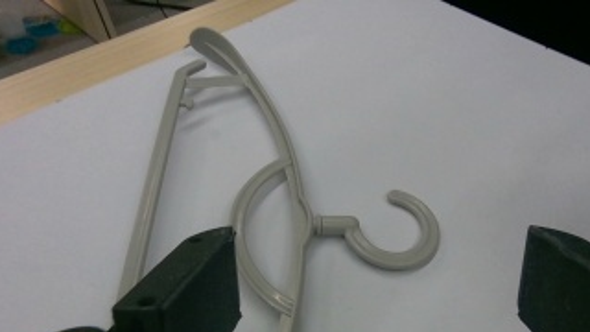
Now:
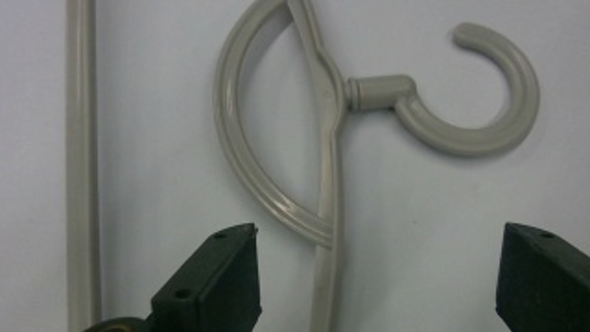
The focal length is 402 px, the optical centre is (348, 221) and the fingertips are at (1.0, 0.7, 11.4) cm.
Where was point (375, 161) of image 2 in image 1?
[328, 268]
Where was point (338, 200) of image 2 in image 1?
[299, 283]
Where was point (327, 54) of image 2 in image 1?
[305, 200]
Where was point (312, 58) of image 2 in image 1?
[295, 201]
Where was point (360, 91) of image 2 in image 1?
[323, 223]
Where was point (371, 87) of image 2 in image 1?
[330, 221]
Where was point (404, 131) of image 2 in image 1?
[350, 251]
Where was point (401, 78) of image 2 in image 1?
[349, 218]
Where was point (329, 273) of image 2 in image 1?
out of view
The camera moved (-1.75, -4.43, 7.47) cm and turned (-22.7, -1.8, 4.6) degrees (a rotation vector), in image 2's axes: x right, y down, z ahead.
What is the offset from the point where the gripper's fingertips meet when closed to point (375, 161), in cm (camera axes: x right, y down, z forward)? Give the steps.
In image 1: (328, 268)
Lens distortion: small
With the camera's turn undone = (328, 268) rotated by (22.7, 1.8, -4.6) degrees = (338, 107)
Disparity in y = 107 − 161 = -54 px
Pixels from centre = 107 − 221 = -114 px
Depth = (focal length × move down − pixels from centre × move ahead) ÷ disparity = (402 × (-4.43) − (-114) × 7.47) ÷ (-54) = (-1780.86 − (-851.58)) ÷ (-54) = -929.28 ÷ (-54) = 17.2 cm
Right of the camera = (x − centre x) × depth ÷ focal length = (375 − 348) × 17.2 ÷ 402 = 1.2 cm
Down from the camera = (y − centre y) × depth ÷ focal length = (161 − 221) × 17.2 ÷ 402 = -2.6 cm
Offset = (right, down, depth) − fingertips = (1.2, -2.6, 17.2) − (1.0, 0.7, 11.4) = (0.2, -3.3, 5.8) cm
Is that point where the fingertips would close? no
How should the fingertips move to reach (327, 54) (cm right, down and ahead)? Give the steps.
In image 1: (305, 200)
Lens distortion: small
With the camera's turn undone = (305, 200) rotated by (22.7, 1.8, -4.6) degrees = (305, 32)
Disparity in x = 305 − 327 = -22 px
Pixels from centre = 305 − 348 = -43 px
Depth = (focal length × move right − pixels from centre × move ahead) ÷ disparity = (402 × (-1.75) − (-43) × 7.47) ÷ (-22) = (-703.5 − (-321.21)) ÷ (-22) = -382.29 ÷ (-22) = 17.4 cm
Right of the camera = (x − centre x) × depth ÷ focal length = (327 − 348) × 17.4 ÷ 402 = -0.9 cm
Down from the camera = (y − centre y) × depth ÷ focal length = (54 − 221) × 17.4 ÷ 402 = -7.2 cm
Offset = (right, down, depth) − fingertips = (-0.9, -7.2, 17.4) − (1.0, 0.7, 11.4) = (-1.9, -7.9, 6.0) cm
Is that point where the fingertips would close? no
